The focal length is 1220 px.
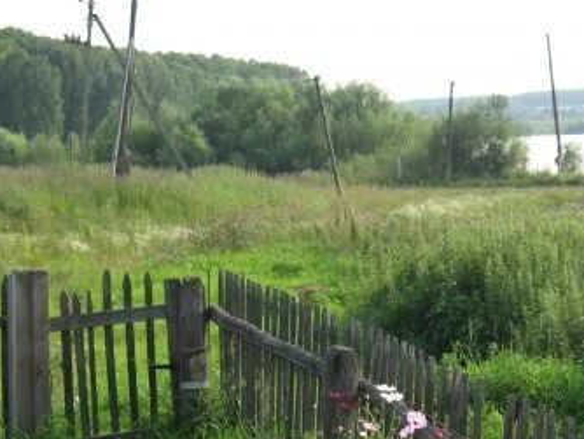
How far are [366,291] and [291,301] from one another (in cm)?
727

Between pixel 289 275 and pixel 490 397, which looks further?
pixel 289 275

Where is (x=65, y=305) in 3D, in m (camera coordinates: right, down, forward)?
(-1.57, 0.60, 8.73)

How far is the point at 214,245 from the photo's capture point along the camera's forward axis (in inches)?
907

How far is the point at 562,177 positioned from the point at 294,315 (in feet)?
160

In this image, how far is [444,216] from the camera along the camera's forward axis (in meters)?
24.9

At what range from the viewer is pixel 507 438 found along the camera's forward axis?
15.5ft

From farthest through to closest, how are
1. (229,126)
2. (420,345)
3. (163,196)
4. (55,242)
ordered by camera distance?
(229,126)
(163,196)
(55,242)
(420,345)

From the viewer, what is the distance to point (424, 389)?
18.6 ft

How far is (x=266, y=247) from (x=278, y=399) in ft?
47.9

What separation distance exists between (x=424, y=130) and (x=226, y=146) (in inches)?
521

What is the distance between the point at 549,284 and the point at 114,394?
5.39 m

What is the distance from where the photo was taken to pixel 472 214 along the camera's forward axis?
2577 cm

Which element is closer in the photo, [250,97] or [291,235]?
[291,235]

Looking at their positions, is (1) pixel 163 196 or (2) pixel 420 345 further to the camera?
(1) pixel 163 196

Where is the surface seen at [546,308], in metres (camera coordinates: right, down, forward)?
(2.51, 0.87, 11.86)

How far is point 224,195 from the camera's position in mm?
32756

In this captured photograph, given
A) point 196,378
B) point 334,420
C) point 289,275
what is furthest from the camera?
point 289,275

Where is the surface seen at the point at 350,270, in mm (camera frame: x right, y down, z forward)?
(836, 723, 17516)

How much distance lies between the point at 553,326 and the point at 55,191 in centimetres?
1927

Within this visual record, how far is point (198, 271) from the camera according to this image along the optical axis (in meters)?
18.3

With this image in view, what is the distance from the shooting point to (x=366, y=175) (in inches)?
2532

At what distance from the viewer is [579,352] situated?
1121 cm
